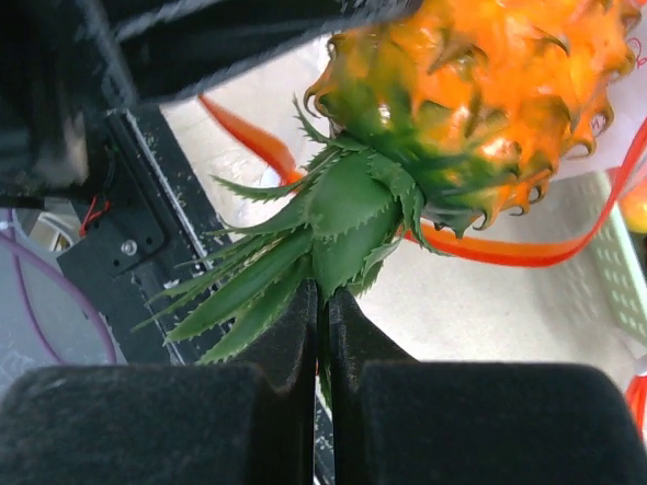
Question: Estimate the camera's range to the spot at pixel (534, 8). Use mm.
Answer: 116 millimetres

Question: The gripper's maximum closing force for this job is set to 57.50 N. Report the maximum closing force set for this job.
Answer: 57.50 N

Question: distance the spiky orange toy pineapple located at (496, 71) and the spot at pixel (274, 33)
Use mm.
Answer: 61 millimetres

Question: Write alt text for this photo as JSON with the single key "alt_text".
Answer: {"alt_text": "Close-up from a gripper camera of an orange pineapple with spiky green leaves between black jaws, above a pale surface with an orange strip behind it"}

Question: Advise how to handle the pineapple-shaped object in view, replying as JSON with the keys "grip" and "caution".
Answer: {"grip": "Close gently around the bunch of leaves near the base, or support the rounded body", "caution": "Avoid squeezing hard or bending the leaves and the raised spikes"}

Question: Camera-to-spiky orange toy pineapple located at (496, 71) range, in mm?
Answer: 117 millimetres

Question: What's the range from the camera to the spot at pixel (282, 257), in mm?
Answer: 139 millimetres

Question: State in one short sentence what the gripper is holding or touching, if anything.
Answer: The gripper's jaws appear to be closed on the green leaves of a pineapple.

